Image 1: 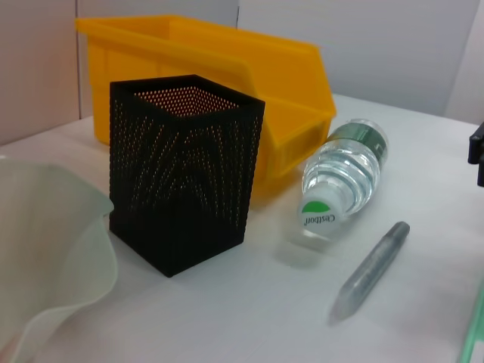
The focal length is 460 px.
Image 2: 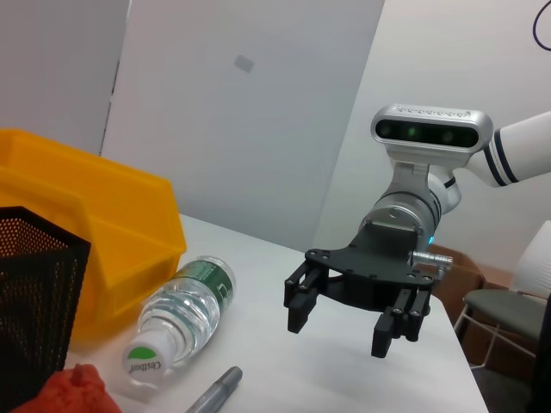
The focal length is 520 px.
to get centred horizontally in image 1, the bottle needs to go left.
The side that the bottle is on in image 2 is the left.
